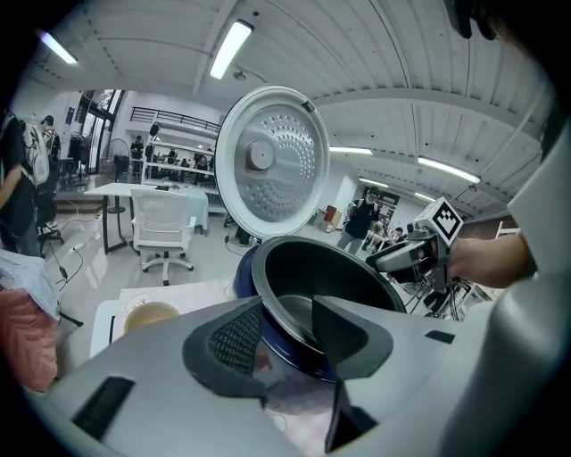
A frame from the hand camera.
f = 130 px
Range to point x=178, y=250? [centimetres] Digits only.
101.5

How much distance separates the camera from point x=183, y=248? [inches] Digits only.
40.2

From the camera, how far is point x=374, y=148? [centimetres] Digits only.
279.9

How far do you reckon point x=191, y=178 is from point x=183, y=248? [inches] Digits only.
95.2

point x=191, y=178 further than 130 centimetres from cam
yes

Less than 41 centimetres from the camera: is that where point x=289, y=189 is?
yes

